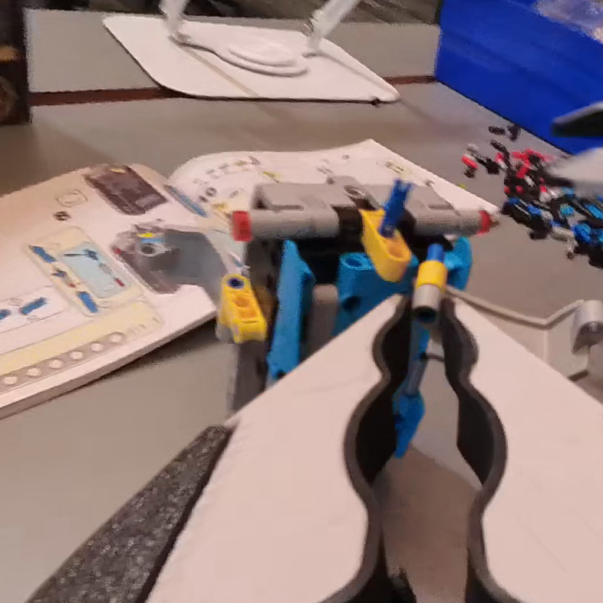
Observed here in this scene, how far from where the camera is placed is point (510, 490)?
0.252 ft

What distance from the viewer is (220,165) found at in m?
0.406

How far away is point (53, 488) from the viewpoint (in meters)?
0.227

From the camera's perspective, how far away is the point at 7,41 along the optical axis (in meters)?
0.401

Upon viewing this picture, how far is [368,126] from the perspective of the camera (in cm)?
54.0

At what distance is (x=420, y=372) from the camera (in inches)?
8.12

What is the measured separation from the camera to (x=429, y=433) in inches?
10.43

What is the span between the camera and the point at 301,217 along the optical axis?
0.558 ft

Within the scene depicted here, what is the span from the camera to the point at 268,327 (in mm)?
187

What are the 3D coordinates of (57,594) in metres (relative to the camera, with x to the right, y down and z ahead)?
(-0.026, 0.033, 0.074)

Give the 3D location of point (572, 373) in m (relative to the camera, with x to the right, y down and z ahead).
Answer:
(0.069, 0.018, 0.143)

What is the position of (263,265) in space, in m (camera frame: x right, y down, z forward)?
(-0.008, -0.009, 0.183)
